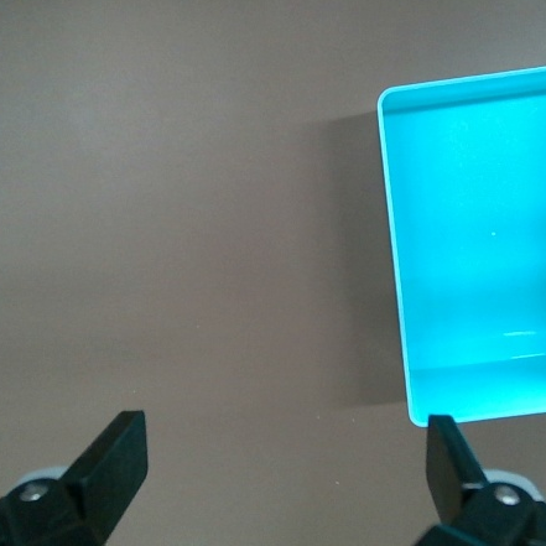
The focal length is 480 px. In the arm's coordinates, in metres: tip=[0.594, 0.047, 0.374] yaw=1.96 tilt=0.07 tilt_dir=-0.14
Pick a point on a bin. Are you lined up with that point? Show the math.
Bin: at (519, 260)
Going straight down, the gripper lands at: (321, 244)
Error right in the image ≈ 0.220 m
Error up in the image ≈ -0.021 m
Image right, in the arm's axes = (cos(yaw), sin(yaw)) = (cos(1.96), sin(1.96)) = (-0.379, 0.925)
Image up, in the arm's axes = (-sin(yaw), cos(yaw)) = (-0.925, -0.379)
Move = error right * image right + error up * image up = 0.220 * (-0.379, 0.925) + (-0.021) * (-0.925, -0.379) = (-0.064, 0.211) m
Goal = tip + move = (0.594, 0.047) + (-0.064, 0.211) = (0.530, 0.258) m
Length of the move = sqrt((-0.064)^2 + 0.211^2) = 0.220 m
Lined up (within 0.02 m)? 0.220 >= 0.02, so no
